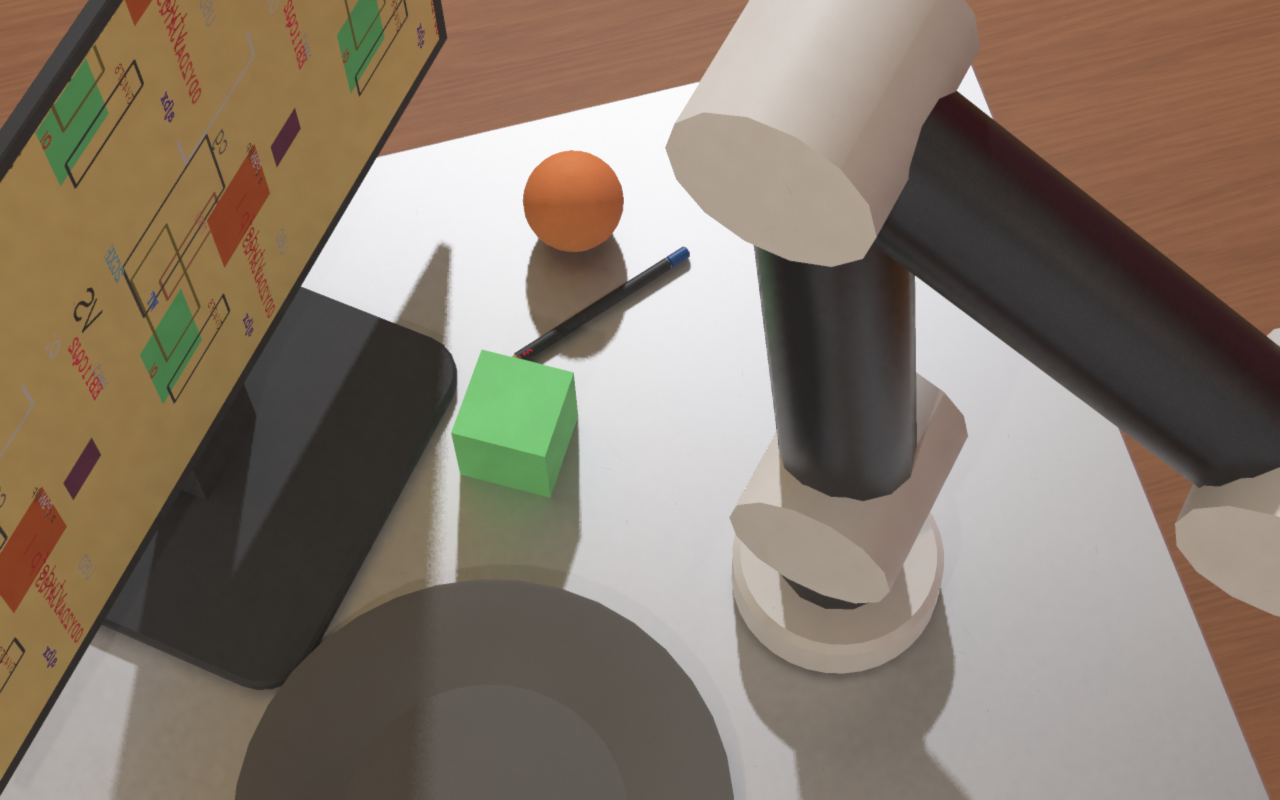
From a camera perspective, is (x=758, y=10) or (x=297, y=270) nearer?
(x=758, y=10)

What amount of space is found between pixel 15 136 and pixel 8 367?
4.24 inches

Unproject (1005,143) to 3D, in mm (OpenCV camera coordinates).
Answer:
(132, -93, 815)

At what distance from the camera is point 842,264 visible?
85.2 cm

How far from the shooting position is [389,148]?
2210mm

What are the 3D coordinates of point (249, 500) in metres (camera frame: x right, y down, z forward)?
(-0.209, 0.054, 1.202)

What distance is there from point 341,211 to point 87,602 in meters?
0.257

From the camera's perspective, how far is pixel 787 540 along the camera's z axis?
3.453ft

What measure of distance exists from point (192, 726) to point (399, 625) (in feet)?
0.386

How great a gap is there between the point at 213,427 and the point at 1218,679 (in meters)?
0.531

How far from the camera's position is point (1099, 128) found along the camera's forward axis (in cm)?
220.2

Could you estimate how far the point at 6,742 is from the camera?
1.050 meters

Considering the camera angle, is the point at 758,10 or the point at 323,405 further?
the point at 323,405

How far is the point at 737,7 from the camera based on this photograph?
7.473 ft

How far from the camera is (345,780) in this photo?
44.73 inches

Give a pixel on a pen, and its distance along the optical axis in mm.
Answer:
(602, 304), 1255 mm

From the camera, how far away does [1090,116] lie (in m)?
2.209

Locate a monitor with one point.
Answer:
(163, 326)

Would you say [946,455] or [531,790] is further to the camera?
[531,790]
